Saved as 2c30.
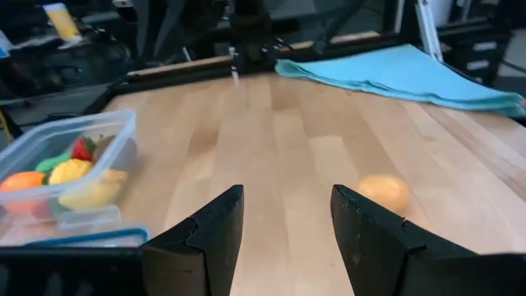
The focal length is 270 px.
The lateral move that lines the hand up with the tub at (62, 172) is 27.1 centimetres to the left.
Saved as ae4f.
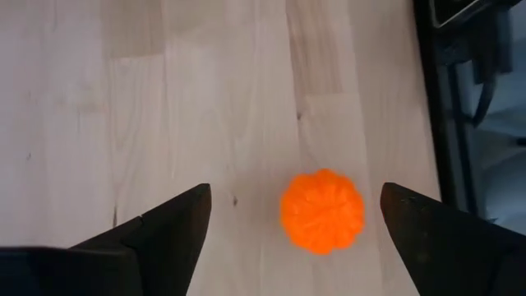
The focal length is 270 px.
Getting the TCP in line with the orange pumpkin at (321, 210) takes 2.2 centimetres to the right and 2.8 centimetres down.
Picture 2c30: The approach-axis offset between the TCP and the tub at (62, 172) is 21.1 centimetres.
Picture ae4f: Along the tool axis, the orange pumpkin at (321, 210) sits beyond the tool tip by 3.4 centimetres.
